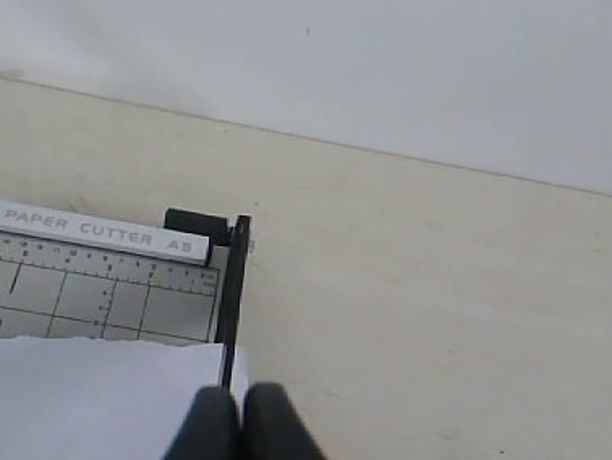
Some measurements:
> For this image, is the blade at 233,303 less than 1000 mm away from the camera? (yes/no)
yes
> For this image, is pixel 203,263 less than 310 mm away from the camera? (yes/no)
no
> For this image, is pixel 437,39 less than 1000 mm away from the camera? (yes/no)
yes
> For this image, is pixel 535,54 less than 1300 mm away from the camera? (yes/no)
yes
